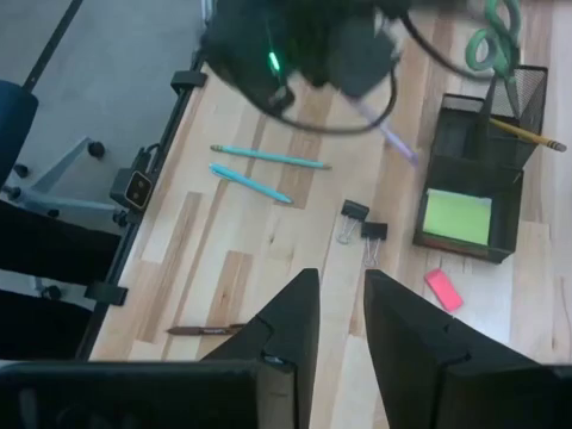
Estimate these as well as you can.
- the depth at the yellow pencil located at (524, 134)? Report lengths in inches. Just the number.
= 15.8
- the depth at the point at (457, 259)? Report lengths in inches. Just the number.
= 18.1
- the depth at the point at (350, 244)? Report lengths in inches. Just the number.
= 19.4
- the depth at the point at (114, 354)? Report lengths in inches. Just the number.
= 19.8
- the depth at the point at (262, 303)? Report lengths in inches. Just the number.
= 19.2
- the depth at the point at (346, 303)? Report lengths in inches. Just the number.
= 18.4
